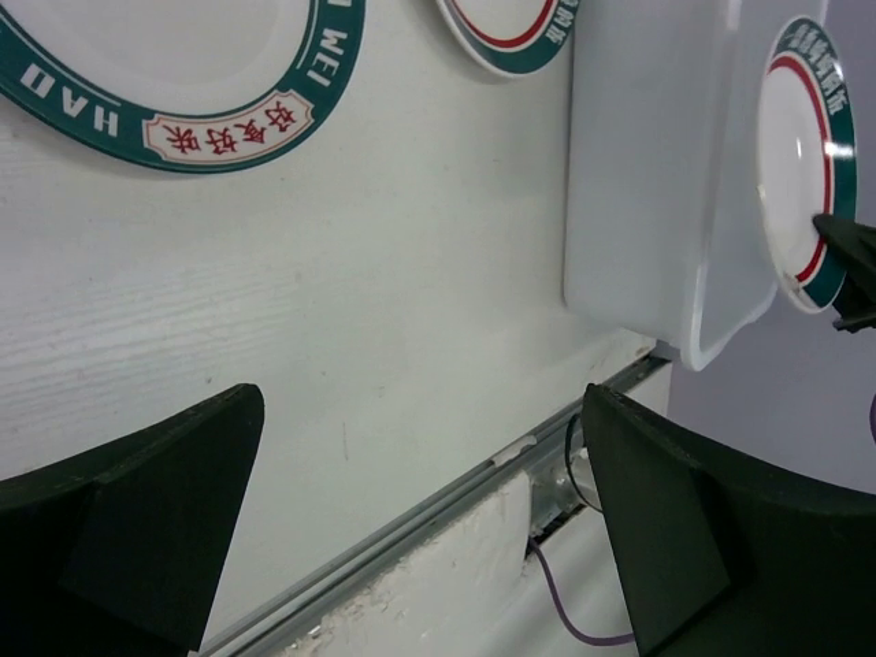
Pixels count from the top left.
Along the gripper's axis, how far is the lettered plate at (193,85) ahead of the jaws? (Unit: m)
0.166
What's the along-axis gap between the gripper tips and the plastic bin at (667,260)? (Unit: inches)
9.7
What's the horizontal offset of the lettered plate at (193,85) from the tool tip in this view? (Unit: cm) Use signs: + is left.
+11.1
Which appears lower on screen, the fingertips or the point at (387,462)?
the point at (387,462)
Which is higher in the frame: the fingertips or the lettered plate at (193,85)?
the lettered plate at (193,85)
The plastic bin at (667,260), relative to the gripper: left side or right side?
right
